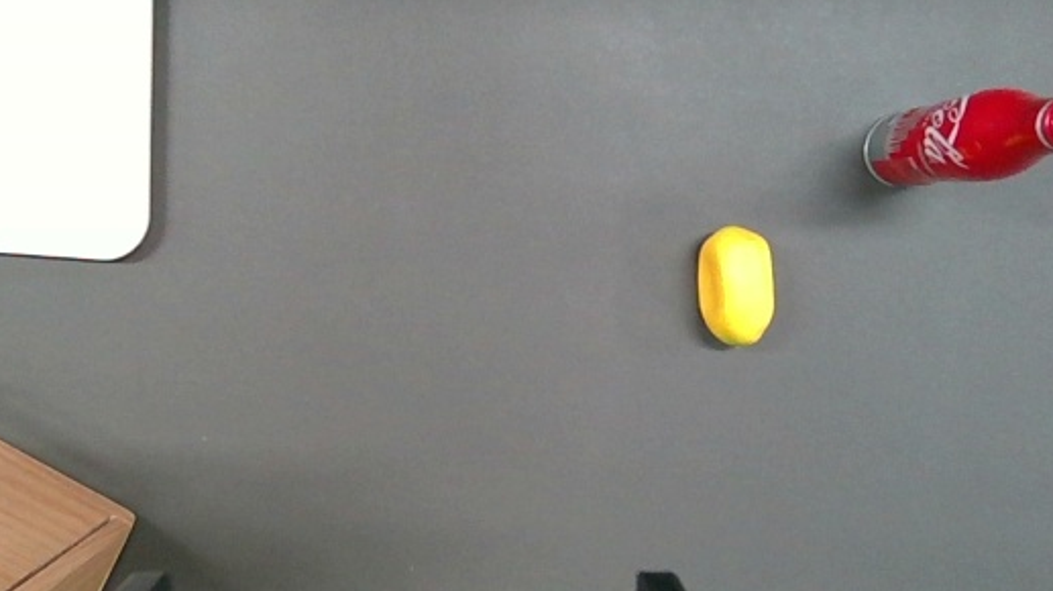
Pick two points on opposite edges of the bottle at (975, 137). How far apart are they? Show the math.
Actual size ~ 4.7 cm
Opposite edges: (973, 94), (978, 179)
Size in pixels = sqrt((978 - 973)**2 + (179 - 94)**2) = 85 px
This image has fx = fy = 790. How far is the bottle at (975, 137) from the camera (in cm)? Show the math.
Distance from the camera = focal length * actual size / size in pixels = 790 * 4.7 / 85 = 43.7 cm
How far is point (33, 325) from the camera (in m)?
0.592
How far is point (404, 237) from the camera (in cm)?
56.9
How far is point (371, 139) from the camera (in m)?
0.561
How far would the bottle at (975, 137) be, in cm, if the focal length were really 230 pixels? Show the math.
Distance from the camera = focal length * actual size / size in pixels = 230 * 4.7 / 85 = 12.7 cm
